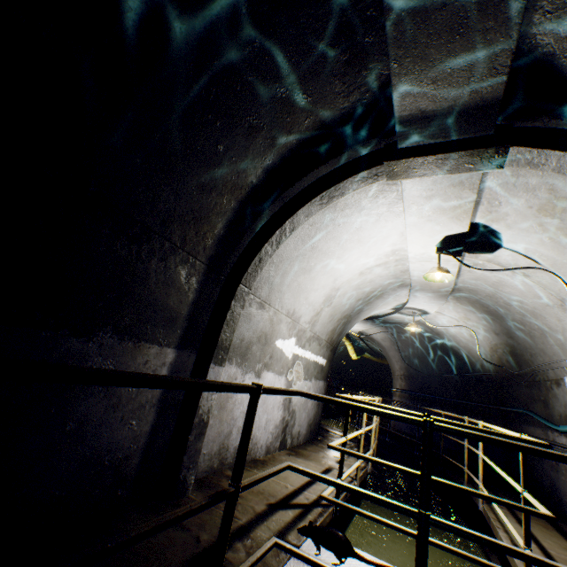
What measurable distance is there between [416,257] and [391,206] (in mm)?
1514

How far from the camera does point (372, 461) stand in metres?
2.77

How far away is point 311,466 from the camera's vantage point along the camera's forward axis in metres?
4.63

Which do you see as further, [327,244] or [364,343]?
[364,343]

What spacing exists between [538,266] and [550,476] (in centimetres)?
438

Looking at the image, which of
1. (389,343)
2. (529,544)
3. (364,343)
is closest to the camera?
(529,544)

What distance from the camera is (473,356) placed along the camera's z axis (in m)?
8.11

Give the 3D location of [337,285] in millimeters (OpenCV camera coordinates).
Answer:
(1084, 44, 5641)

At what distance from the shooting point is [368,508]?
18.8ft

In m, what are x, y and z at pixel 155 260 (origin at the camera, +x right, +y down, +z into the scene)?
(-1.14, -0.20, 2.52)

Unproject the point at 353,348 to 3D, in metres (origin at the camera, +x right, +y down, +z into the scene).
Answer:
(3.68, 3.45, 15.00)

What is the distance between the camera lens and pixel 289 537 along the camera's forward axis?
2.49 meters

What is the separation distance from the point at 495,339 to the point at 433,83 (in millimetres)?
6741

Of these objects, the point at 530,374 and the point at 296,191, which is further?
the point at 530,374

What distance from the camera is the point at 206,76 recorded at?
2.09 m

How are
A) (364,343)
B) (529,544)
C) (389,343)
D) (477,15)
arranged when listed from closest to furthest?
1. (477,15)
2. (529,544)
3. (389,343)
4. (364,343)

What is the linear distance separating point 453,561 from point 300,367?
3921 millimetres

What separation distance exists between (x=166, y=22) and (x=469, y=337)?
9.06 meters

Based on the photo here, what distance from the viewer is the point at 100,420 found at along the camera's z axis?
2236 millimetres

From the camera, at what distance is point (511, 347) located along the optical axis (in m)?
6.45

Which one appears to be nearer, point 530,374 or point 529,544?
point 529,544

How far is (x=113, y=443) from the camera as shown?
7.69 ft

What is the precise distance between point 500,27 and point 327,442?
7321 millimetres
